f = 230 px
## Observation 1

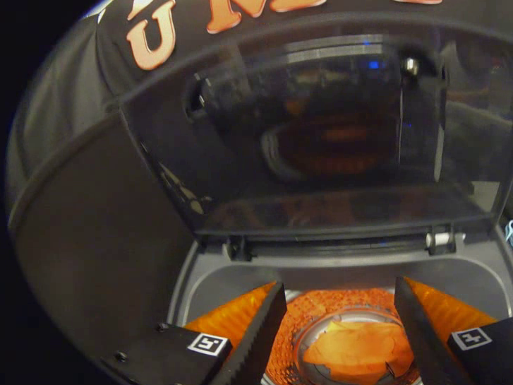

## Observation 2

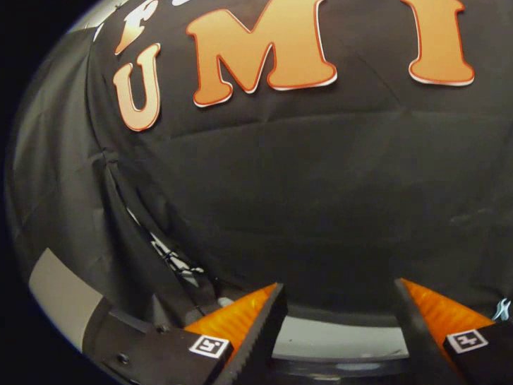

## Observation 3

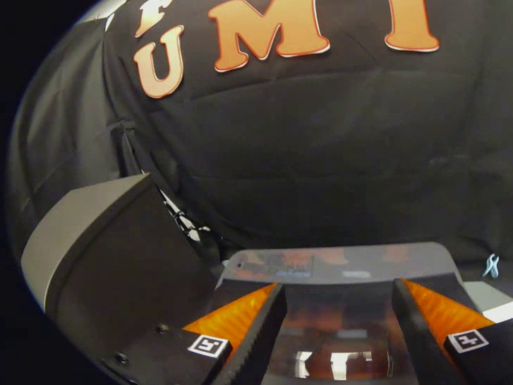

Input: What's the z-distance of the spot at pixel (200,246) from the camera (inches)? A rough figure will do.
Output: 51
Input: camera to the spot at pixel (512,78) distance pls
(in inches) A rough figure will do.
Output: 10
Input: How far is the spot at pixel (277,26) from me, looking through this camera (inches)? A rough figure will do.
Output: 20
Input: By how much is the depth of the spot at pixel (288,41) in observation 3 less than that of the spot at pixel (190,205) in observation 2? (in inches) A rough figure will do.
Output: 11
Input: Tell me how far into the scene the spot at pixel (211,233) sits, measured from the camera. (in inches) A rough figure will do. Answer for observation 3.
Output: 52
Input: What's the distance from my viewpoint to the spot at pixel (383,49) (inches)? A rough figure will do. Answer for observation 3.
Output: 18
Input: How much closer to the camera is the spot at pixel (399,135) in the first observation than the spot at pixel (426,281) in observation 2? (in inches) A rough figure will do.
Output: 17
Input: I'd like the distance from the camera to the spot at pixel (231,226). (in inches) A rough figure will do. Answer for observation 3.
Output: 46
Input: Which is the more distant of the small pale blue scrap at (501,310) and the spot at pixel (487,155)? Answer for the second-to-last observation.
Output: small pale blue scrap at (501,310)
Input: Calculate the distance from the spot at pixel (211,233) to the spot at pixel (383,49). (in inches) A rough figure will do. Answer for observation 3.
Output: 51
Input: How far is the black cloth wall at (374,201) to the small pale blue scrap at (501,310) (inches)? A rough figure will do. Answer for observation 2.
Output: 40
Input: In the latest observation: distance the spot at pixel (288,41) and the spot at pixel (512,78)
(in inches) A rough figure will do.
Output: 30
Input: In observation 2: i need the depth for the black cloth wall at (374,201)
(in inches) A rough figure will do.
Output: 21
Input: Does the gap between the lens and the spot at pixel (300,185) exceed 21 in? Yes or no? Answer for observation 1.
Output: No
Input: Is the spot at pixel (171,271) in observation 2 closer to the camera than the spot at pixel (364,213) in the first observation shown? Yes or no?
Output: No
